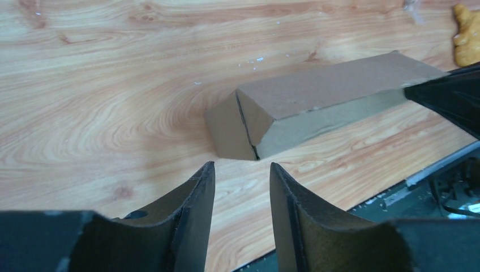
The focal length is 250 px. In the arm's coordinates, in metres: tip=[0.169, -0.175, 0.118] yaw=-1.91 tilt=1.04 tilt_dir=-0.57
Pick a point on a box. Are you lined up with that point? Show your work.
Box: pixel (281, 110)
Where the gripper would land, going straight down: (202, 165)
Offset right in the picture ≈ 0.017 m
Offset up in the picture ≈ 0.034 m
Picture right, in the arm's axes = (cos(yaw), sin(yaw)) = (cos(-1.91), sin(-1.91)) = (-0.333, -0.943)
Picture up, in the arm's axes = (-sin(yaw), cos(yaw)) = (0.943, -0.333)
Move = offset right * picture right + offset up * picture up = 0.017 * (-0.333, -0.943) + 0.034 * (0.943, -0.333) = (0.026, -0.027) m
Target = tip + move = (0.169, -0.175) + (0.026, -0.027) = (0.195, -0.202) m
Length of the move = sqrt(0.026^2 + (-0.027)^2) = 0.037 m
Lined up (within 0.02 m)? 0.037 >= 0.02, so no
